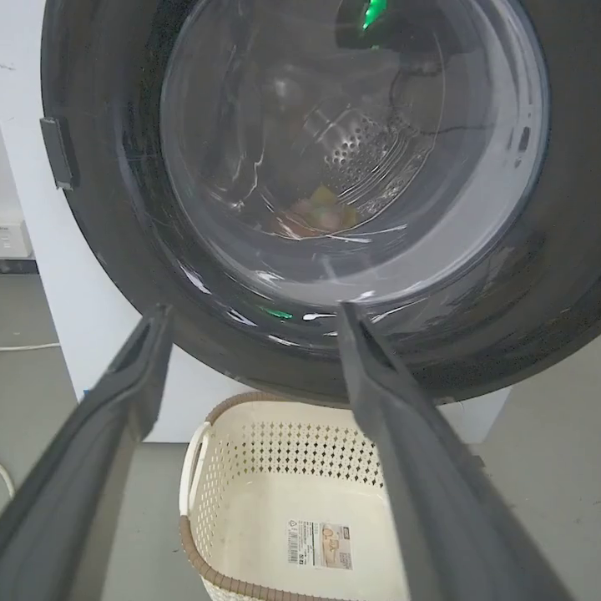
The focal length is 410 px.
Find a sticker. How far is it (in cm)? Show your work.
Location: (320, 539)
Endpoints: (287, 542), (351, 547)
Size in pixels = √((351 − 287)² + (547 − 542)²) = 64 px
Physical size ≈ 8.2 cm
Distance from the camera = focal length × physical size ÷ size in pixels = 410 × 8.2 ÷ 64 = 52.5 cm
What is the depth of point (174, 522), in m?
0.551
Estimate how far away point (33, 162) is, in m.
0.388
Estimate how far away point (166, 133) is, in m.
0.390
